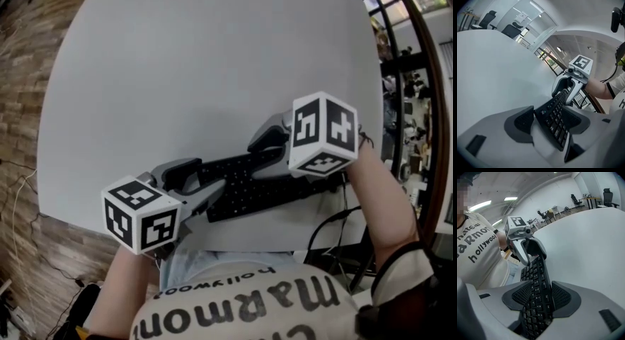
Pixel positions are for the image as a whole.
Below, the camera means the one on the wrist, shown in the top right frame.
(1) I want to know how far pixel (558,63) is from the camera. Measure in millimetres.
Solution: 941 mm
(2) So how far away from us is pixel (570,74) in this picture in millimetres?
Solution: 170 mm
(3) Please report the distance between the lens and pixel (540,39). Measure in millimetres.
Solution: 1824 mm
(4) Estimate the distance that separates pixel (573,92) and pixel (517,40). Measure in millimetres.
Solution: 4658 mm
